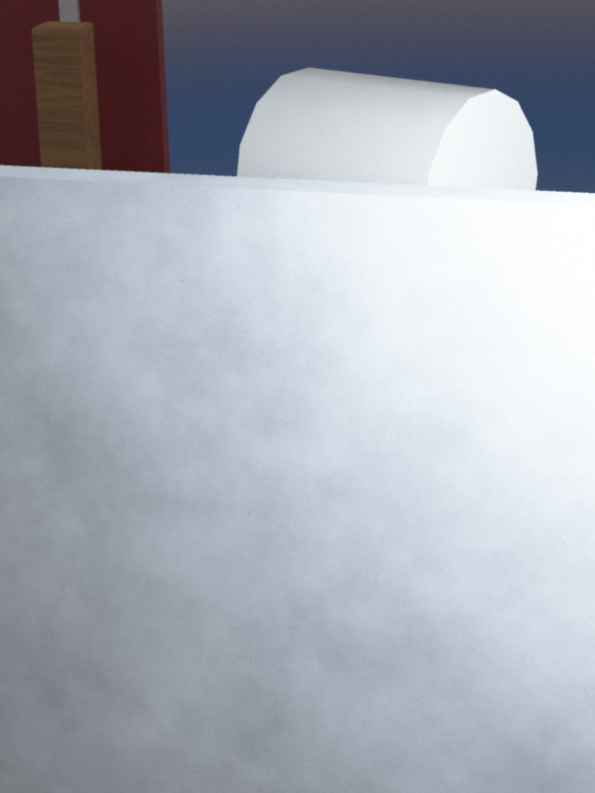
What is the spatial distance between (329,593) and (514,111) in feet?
0.912

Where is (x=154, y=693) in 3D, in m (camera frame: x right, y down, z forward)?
(-0.070, 0.145, 1.008)

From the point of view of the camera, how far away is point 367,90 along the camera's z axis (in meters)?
1.061

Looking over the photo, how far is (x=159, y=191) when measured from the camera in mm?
918

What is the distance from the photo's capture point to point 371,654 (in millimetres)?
966

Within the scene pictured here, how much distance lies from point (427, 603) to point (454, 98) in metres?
0.259

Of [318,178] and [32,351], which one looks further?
[318,178]

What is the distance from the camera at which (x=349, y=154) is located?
1.041 m

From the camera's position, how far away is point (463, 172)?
1037 mm

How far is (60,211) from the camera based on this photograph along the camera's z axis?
93.5cm

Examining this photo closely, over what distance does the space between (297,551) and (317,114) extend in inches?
9.44

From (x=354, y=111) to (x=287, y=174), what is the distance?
0.156ft

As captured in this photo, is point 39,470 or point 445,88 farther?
point 445,88

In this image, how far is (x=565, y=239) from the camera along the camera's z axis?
0.871 metres

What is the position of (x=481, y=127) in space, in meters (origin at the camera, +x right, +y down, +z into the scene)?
(0.093, -0.136, 1.043)

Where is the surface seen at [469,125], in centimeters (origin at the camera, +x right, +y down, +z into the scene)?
(8.6, -13.6, 103.3)

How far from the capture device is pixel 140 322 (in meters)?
0.942

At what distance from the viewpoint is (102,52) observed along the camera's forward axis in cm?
425.9

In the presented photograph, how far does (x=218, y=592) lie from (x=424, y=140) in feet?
0.801

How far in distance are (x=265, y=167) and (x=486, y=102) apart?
0.390 ft
